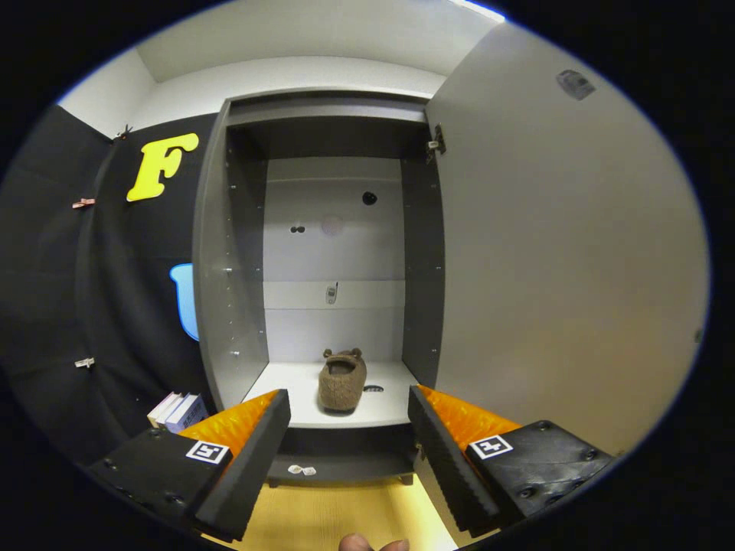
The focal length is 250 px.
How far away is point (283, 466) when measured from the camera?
0.362 meters

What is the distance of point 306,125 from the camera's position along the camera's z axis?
1.137 ft

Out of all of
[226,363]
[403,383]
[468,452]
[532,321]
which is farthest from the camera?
[403,383]

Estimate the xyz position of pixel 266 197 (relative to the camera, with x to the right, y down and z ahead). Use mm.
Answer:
(-238, -220, 544)

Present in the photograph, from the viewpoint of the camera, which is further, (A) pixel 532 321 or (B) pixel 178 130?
(B) pixel 178 130

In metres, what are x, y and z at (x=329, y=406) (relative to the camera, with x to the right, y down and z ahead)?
(-0.058, 0.243, 0.351)

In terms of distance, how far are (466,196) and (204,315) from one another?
38.1 centimetres

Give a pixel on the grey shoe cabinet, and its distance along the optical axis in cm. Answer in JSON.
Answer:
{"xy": [229, 291], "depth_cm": 35.9}

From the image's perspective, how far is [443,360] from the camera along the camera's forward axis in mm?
354

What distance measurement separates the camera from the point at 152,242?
58.1cm

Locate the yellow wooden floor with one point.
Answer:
(328, 516)

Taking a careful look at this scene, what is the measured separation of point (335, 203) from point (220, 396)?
20.17 inches

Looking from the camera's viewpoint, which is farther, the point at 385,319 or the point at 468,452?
the point at 385,319

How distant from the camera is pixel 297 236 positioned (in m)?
0.561

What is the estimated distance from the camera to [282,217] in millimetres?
553

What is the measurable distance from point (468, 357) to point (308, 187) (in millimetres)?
523

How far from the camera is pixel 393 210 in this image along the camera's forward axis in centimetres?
58.5

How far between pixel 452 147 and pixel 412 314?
0.380 metres

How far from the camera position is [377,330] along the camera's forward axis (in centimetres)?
58.7
